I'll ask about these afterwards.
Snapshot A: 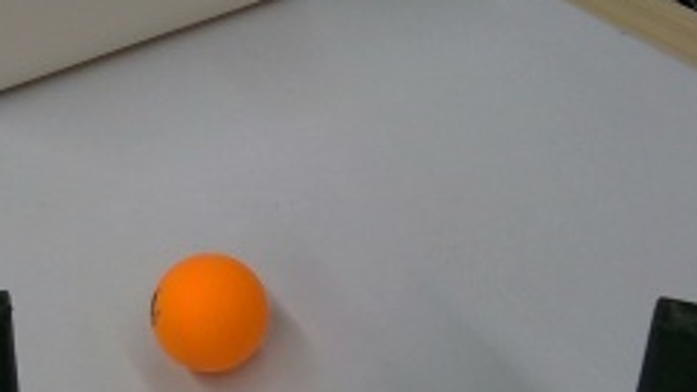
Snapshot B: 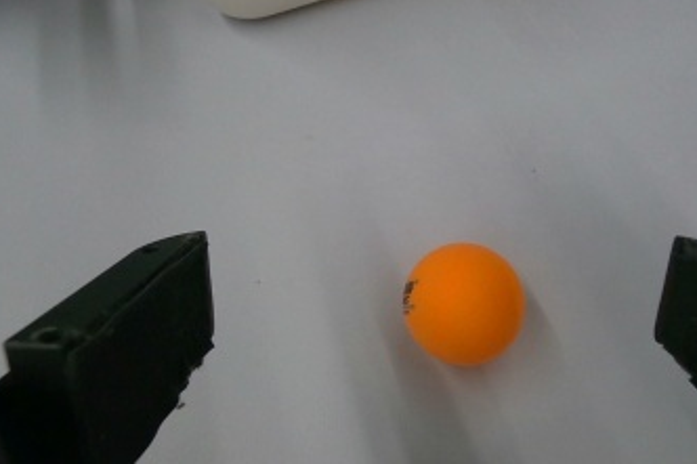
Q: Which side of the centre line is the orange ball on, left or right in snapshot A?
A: left
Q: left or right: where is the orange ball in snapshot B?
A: right
